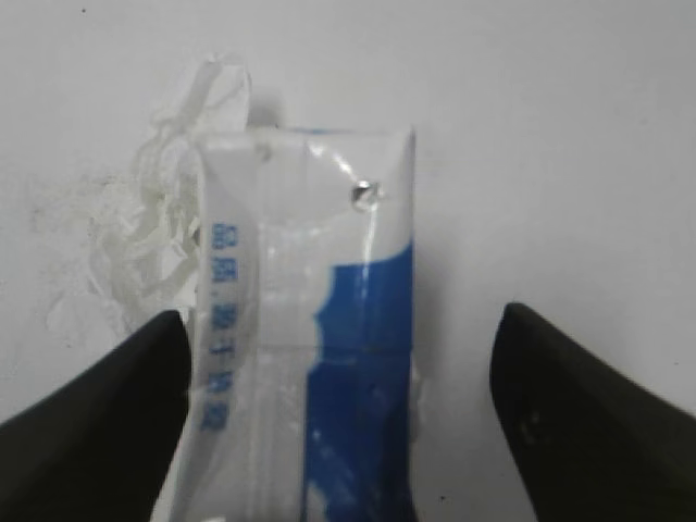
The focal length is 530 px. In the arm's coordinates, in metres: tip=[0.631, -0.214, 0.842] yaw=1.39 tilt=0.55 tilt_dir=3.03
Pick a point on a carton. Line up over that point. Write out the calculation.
Carton: at (309, 338)
Going straight down, the gripper lands at: (345, 353)
Error right in the picture ≈ -0.004 m
Error up in the picture ≈ 0.006 m
Picture right, in the arm's axes = (cos(yaw), sin(yaw)) = (cos(1.39), sin(1.39)) = (0.180, 0.984)
Picture up, in the arm's axes = (-sin(yaw), cos(yaw)) = (-0.984, 0.180)
Move = error right × picture right + error up × picture up = -0.004 × (0.180, 0.984) + 0.006 × (-0.984, 0.180) = (-0.007, -0.003) m
Target = tip + move = (0.631, -0.214) + (-0.007, -0.003) = (0.624, -0.217) m
Length of the move = √((-0.007)² + (-0.003)²) = 0.008 m
Already lined up (within 0.02 m)? 0.008 < 0.02, so yes
